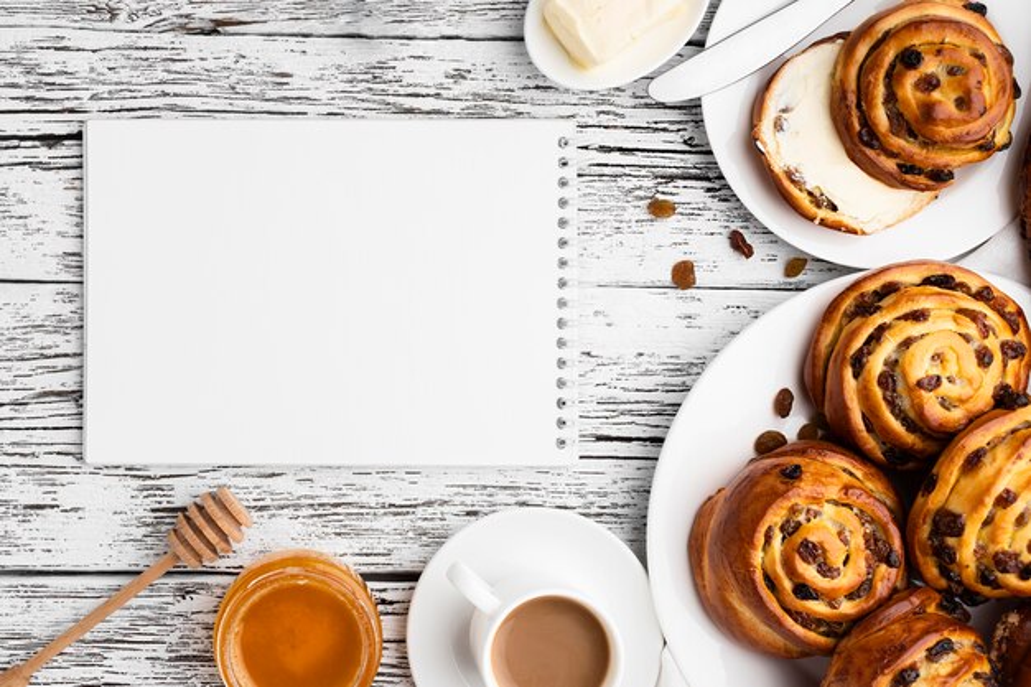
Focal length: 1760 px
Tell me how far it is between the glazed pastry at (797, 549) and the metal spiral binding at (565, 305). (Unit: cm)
about 15.4 centimeters
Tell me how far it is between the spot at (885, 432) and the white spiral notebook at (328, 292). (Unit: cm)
about 25.1 centimeters
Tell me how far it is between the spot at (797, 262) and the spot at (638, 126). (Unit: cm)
about 9.4 centimeters
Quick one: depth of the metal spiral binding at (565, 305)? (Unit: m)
about 0.790 meters
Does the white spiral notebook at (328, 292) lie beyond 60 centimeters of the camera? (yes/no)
yes
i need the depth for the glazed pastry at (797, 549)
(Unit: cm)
about 72.1 centimeters
